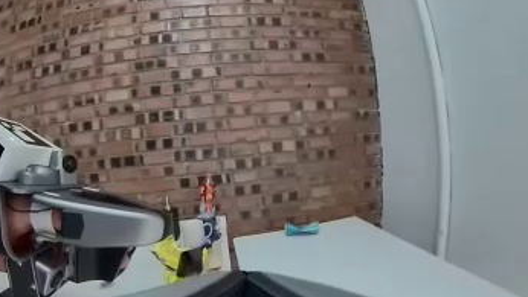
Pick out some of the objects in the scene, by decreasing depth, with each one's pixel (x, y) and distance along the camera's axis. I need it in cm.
red bottle: [206, 191], 90.4 cm
white cup: [196, 233], 85.8 cm
yellow cloth: [168, 252], 73.6 cm

